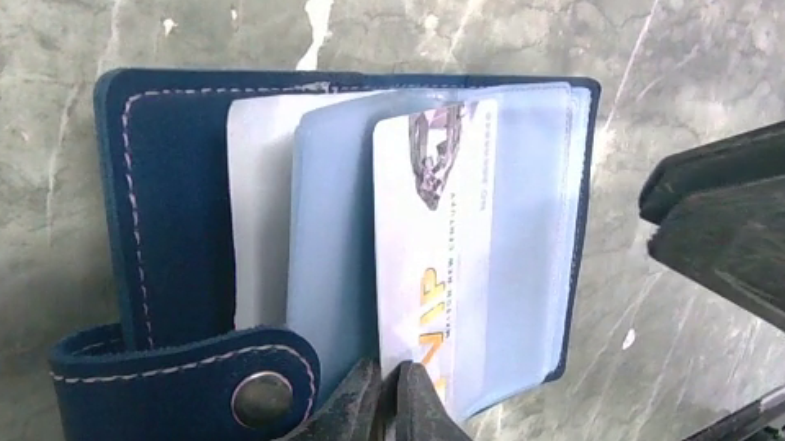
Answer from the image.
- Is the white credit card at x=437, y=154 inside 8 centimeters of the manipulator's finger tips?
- yep
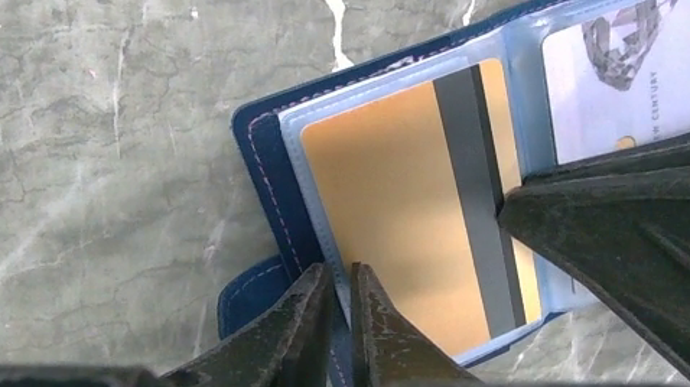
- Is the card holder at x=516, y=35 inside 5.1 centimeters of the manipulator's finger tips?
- nope
